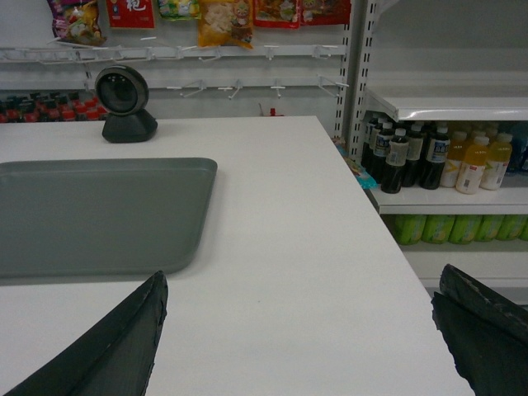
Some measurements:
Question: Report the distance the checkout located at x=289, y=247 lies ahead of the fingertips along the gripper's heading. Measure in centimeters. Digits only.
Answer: 20.7

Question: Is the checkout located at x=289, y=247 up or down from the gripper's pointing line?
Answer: down

